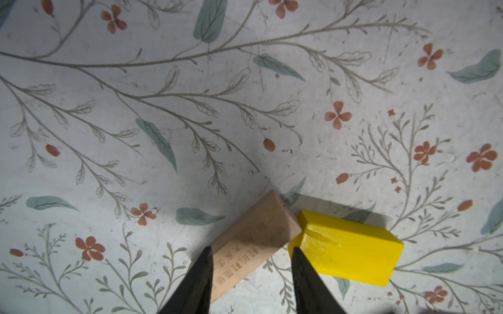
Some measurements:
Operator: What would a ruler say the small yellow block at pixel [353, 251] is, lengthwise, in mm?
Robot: 60 millimetres
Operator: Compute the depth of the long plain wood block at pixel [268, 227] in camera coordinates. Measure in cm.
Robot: 10.0 centimetres
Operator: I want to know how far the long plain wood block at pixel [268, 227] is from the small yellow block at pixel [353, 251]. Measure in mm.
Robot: 51 millimetres
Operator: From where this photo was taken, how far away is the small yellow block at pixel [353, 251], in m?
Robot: 0.101 metres
